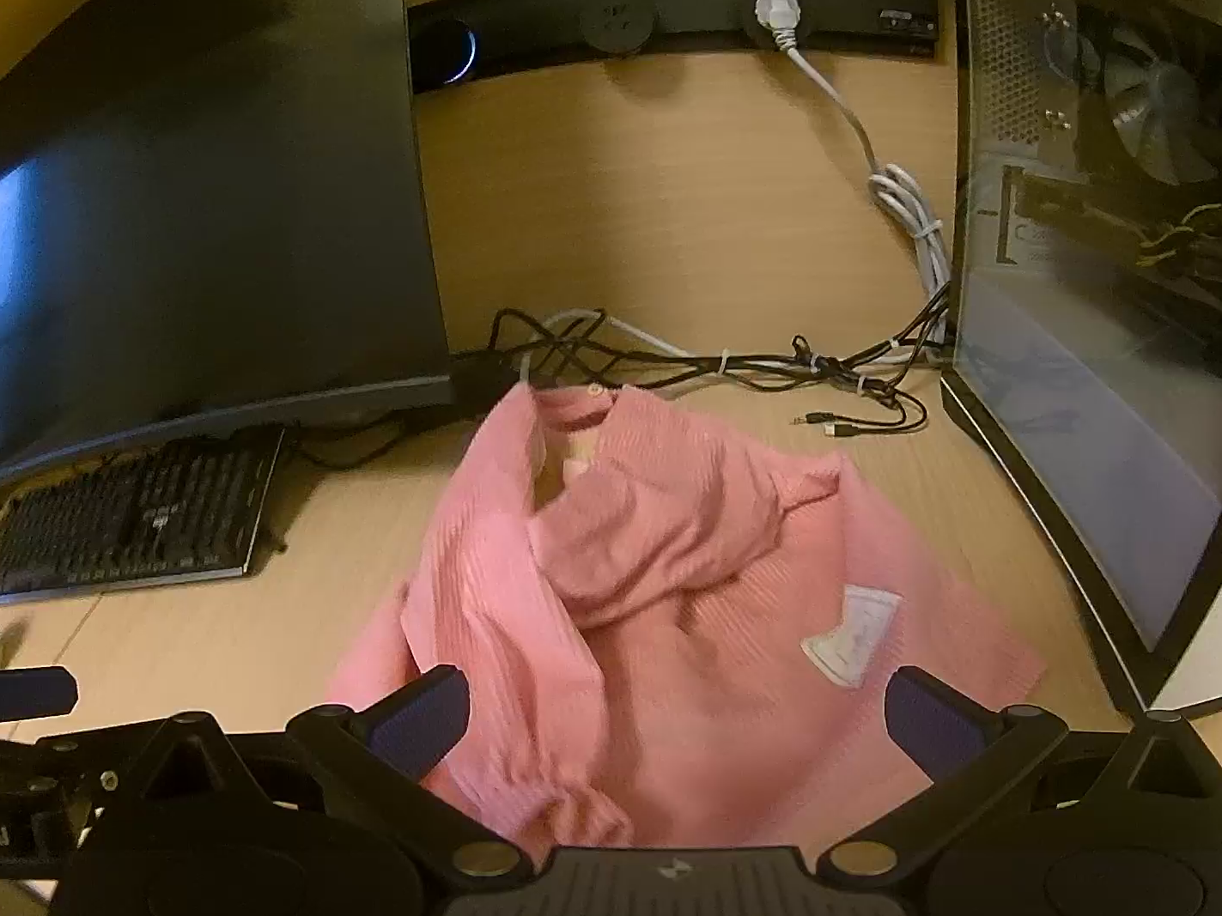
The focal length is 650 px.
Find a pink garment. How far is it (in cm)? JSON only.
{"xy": [627, 628], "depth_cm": 29.9}
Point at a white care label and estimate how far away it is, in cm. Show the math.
Pixel: (842, 652)
Endpoints: (825, 674), (869, 588)
Apparent size = √((869 − 825)² + (674 − 588)²) = 97 px
True size ≈ 4.6 cm
Depth = focal length × true size / apparent size = 650 × 4.6 / 97 = 30.8 cm
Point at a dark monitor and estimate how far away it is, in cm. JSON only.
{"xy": [207, 233], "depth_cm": 32.5}
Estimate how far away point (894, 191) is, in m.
0.450
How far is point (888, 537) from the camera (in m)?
0.319
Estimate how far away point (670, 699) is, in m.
0.271
